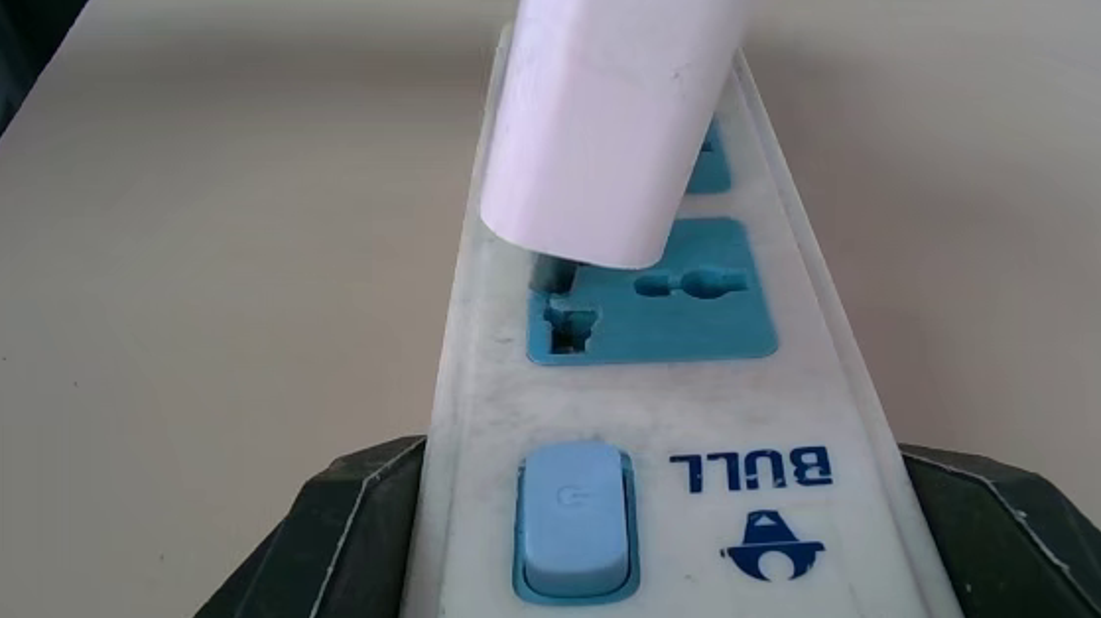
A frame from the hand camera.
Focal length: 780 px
Q: will need to grip the blue switch at <572, 500>, how wide is it
A: 11 millimeters.
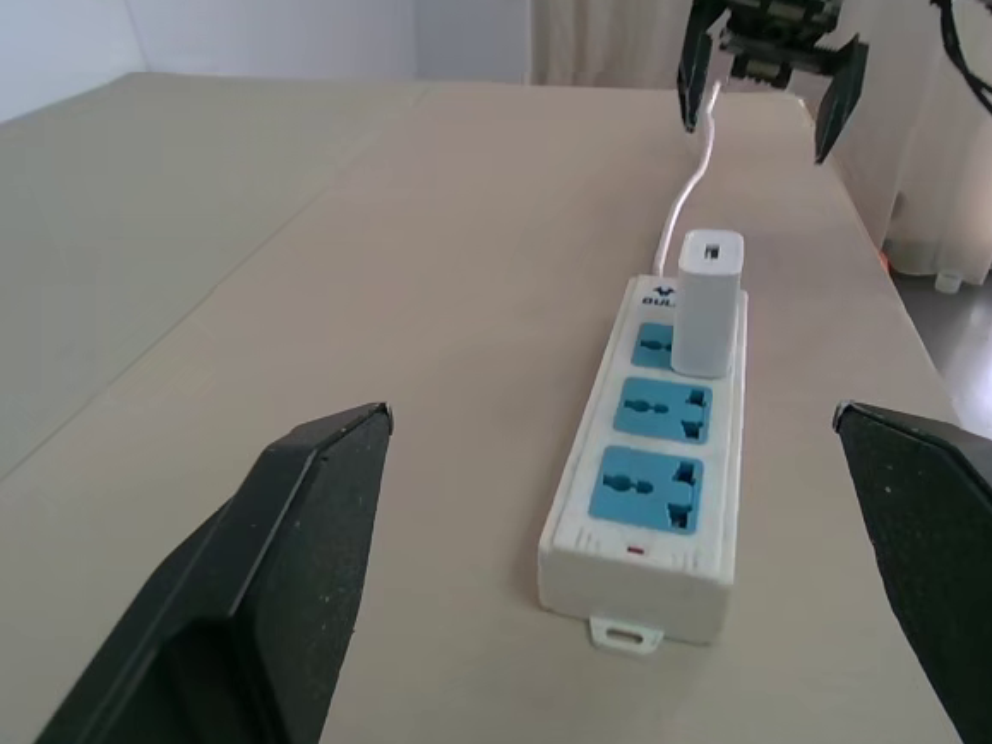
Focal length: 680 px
Q: will need to grip the white charger at <710, 263>, how wide is it
A: 22 millimeters.
